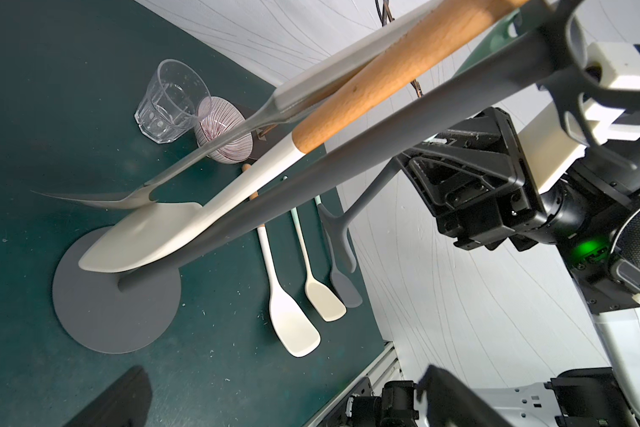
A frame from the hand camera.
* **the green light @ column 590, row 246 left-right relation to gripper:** Right
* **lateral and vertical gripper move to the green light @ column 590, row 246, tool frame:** Right 9.9 inches, then down 1.5 inches
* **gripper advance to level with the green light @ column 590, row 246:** 5.5 inches
